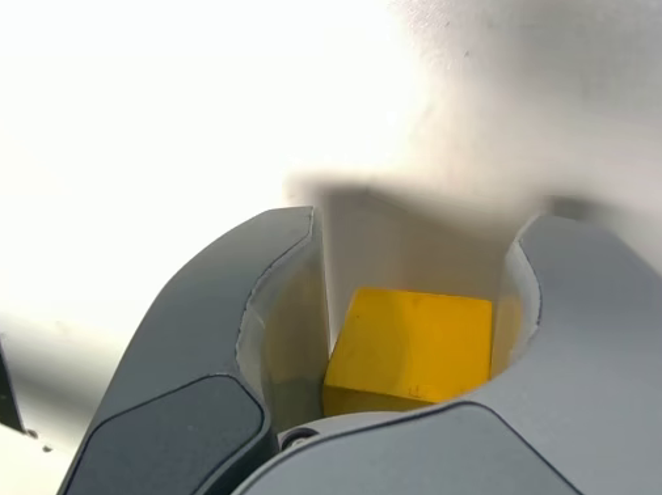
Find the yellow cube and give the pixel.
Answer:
[409,350]

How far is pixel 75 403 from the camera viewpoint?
275 mm

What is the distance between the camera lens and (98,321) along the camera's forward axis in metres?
0.229

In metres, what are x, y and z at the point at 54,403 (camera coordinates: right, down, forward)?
(-0.157, 0.089, 0.283)

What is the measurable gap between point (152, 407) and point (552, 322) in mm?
58

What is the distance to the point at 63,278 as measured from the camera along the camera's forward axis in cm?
21.9

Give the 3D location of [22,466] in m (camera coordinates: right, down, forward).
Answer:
(-0.213, 0.152, 0.343)

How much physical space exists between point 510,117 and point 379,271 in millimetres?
63

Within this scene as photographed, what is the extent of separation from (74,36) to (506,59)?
126 mm

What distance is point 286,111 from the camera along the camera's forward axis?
0.488 ft

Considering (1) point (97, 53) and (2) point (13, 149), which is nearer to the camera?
(1) point (97, 53)

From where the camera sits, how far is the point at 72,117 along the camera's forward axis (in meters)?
0.171

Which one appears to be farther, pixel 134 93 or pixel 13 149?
pixel 13 149

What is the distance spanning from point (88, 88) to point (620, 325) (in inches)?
6.38

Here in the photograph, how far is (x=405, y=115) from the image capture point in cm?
14.0

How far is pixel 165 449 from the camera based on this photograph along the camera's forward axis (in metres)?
0.065

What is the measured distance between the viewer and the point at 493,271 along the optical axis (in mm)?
158

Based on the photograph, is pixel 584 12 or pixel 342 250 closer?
pixel 584 12
